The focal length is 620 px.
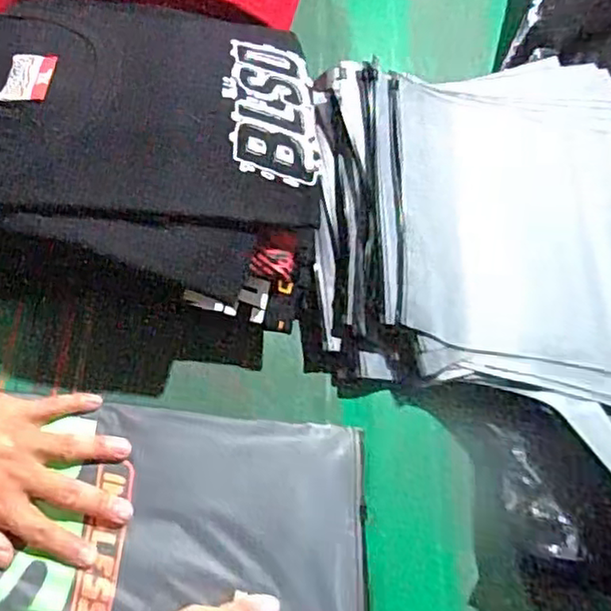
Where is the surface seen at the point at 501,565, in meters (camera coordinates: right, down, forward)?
(0.136, 0.188, 0.585)

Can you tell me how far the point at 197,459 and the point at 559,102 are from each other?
21.50 inches

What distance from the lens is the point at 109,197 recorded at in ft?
1.45

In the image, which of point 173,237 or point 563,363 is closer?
point 173,237

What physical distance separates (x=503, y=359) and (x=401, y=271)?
11.7cm

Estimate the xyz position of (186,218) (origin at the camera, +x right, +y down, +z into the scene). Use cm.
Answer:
(-9.2, -6.7, 46.0)

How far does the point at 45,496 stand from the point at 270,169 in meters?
0.30

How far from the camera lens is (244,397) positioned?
56.5cm

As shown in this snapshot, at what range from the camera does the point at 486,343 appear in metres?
0.62

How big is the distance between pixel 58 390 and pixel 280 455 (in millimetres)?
186

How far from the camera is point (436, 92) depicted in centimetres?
67.6

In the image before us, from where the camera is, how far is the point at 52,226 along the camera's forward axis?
42.6cm

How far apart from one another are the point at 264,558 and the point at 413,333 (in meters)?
0.21

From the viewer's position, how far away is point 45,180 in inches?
17.10

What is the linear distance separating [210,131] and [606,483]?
396mm

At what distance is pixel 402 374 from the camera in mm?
589

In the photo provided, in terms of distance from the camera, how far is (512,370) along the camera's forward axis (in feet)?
2.05

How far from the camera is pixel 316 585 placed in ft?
1.73

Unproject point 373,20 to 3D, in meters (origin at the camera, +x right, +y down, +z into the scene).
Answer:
(0.088, -0.388, 0.830)
